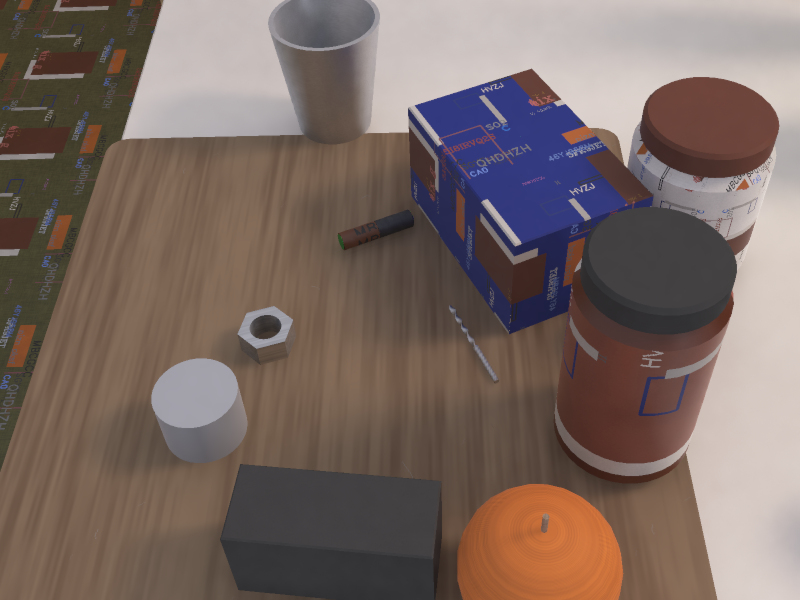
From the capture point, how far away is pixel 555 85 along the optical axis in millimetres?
662

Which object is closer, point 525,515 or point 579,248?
point 525,515

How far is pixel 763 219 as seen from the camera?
0.569 metres

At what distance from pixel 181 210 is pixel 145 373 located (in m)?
0.123

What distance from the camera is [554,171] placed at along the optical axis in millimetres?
499

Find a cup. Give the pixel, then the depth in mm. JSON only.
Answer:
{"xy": [329, 73], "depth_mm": 576}

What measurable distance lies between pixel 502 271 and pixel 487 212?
0.102 ft

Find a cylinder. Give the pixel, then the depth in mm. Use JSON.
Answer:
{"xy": [200, 410], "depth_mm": 454}

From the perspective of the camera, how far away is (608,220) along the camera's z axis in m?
0.395

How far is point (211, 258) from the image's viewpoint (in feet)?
1.843

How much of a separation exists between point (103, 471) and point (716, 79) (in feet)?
1.190

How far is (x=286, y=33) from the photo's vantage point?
606 millimetres

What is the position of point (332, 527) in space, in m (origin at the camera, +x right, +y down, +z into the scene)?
(-0.027, 0.091, 0.392)

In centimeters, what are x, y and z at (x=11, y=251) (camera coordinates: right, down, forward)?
(-75.4, -9.4, 190.0)

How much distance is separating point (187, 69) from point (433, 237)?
246 mm

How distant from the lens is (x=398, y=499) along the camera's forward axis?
0.399 m

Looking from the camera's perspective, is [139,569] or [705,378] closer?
[705,378]

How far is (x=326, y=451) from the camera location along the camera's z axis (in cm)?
47.2

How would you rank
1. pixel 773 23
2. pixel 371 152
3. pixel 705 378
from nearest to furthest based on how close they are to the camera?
pixel 705 378 < pixel 371 152 < pixel 773 23
